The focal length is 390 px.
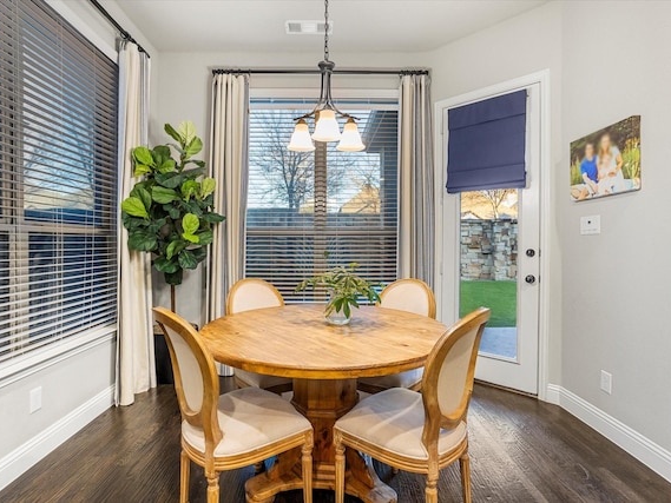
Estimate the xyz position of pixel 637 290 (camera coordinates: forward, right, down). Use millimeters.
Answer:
(2264, 1713, 221)

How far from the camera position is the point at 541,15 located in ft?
9.89

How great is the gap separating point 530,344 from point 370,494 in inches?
77.0

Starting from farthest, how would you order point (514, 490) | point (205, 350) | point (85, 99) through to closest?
1. point (85, 99)
2. point (514, 490)
3. point (205, 350)

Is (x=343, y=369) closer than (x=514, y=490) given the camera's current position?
Yes

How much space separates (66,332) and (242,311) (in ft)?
3.64

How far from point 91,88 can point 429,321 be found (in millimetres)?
2720

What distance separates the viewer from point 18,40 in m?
2.00

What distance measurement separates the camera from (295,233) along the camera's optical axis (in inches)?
145

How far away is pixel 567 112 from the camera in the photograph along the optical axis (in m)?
2.88

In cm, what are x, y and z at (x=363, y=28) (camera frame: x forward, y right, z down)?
(324, 23, -185)

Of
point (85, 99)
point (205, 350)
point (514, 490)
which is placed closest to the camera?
point (205, 350)

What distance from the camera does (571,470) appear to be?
6.78ft

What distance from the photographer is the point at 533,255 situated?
10.1 feet

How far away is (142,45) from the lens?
3.31 m

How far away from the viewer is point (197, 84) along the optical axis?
3.63 metres

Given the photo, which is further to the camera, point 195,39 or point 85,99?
point 195,39

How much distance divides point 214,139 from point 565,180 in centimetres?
288

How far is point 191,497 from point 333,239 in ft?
7.82

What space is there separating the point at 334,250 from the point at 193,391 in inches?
95.2

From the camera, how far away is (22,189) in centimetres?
206

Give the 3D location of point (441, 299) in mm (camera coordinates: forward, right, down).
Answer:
(3563, 960, 438)

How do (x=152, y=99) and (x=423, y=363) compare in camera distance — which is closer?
(x=423, y=363)
